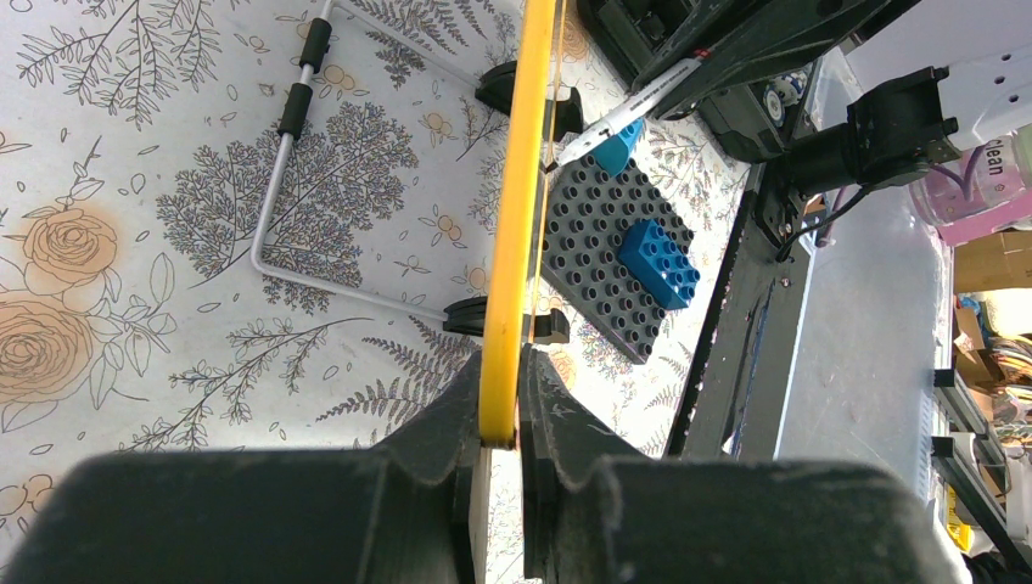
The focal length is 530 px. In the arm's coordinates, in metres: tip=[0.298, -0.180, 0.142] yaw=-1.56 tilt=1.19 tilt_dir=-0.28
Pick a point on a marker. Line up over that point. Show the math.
Marker: pixel (639, 104)
Going straight down, the gripper lands at: (355, 384)
Error right in the image ≈ 0.079 m
Error up in the image ≈ 0.122 m
Image right, in the arm's axes = (cos(yaw), sin(yaw)) = (cos(-1.56), sin(-1.56)) = (0.011, -1.000)
Image up, in the arm's axes = (-sin(yaw), cos(yaw)) = (1.000, 0.011)
Move = error right × image right + error up × image up = 0.079 × (0.011, -1.000) + 0.122 × (1.000, 0.011) = (0.123, -0.078) m
Goal = tip + move = (0.298, -0.180) + (0.123, -0.078) = (0.421, -0.258) m
Length of the move = √(0.123² + (-0.078)²) = 0.146 m
Lined up already (within 0.02 m)? 0.146 ≥ 0.02, so no
